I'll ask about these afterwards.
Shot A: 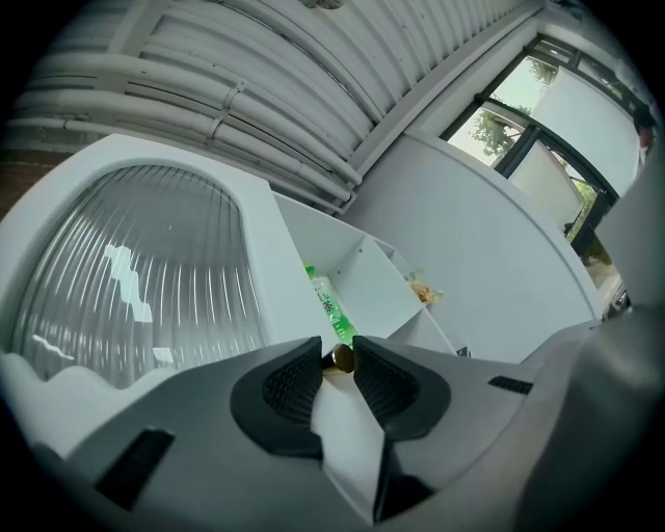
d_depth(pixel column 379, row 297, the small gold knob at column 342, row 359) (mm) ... 414
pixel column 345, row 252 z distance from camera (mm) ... 591
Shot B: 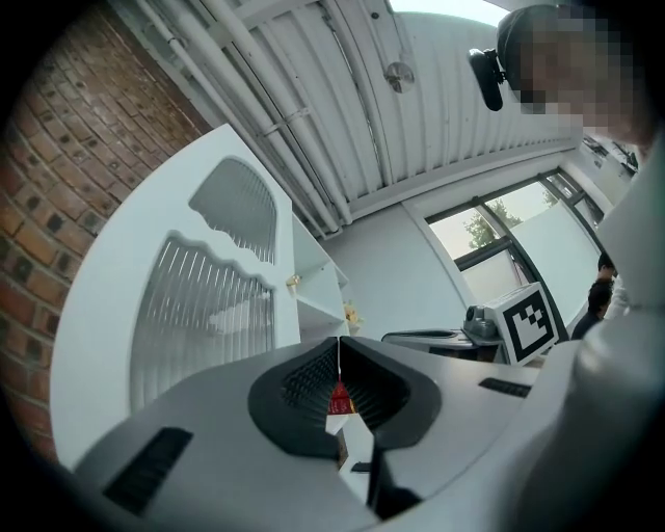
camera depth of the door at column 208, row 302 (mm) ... 150
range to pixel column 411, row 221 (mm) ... 1431
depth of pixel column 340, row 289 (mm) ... 1010
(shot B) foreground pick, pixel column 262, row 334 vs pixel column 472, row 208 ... pixel column 262, row 334
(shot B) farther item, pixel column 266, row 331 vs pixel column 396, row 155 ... pixel column 396, row 155
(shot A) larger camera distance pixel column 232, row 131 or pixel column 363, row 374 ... pixel column 232, row 131
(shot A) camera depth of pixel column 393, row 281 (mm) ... 488
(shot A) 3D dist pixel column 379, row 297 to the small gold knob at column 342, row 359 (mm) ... 444
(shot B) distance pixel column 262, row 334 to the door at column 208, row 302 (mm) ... 89
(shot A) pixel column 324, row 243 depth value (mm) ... 495
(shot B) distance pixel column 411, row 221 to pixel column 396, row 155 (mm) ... 674
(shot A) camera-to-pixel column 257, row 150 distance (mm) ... 643
